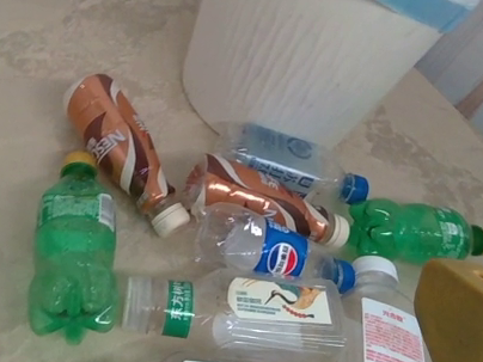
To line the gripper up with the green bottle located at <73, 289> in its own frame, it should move 2.7 in to the left and 6.5 in down.
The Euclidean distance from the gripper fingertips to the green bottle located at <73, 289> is 9.3 in.
